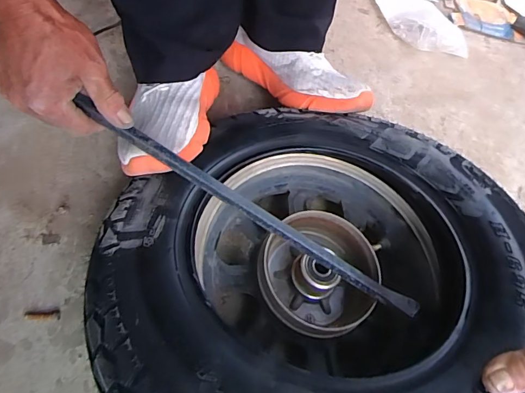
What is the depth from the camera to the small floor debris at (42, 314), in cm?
43.9
